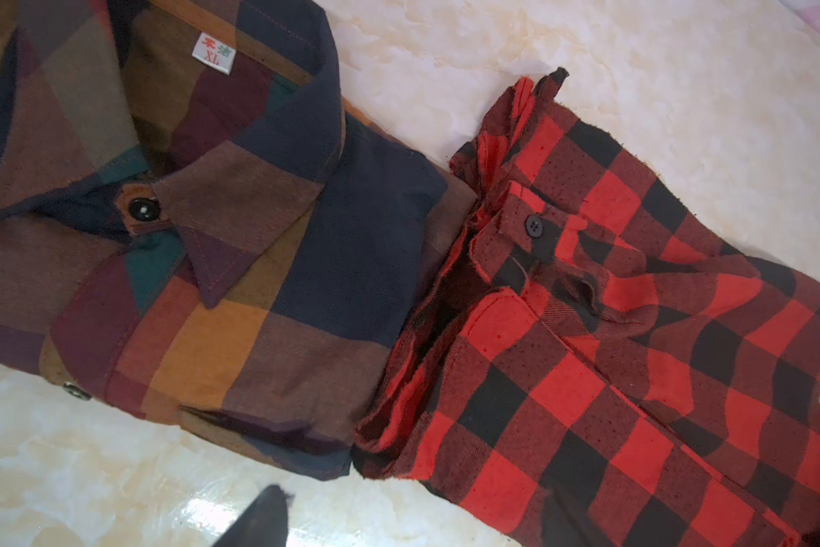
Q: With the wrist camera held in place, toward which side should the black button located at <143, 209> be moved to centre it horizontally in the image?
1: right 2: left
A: 1
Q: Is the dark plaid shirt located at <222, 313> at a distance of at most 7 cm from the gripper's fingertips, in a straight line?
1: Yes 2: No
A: 2
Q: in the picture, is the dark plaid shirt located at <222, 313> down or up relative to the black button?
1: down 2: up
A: 1
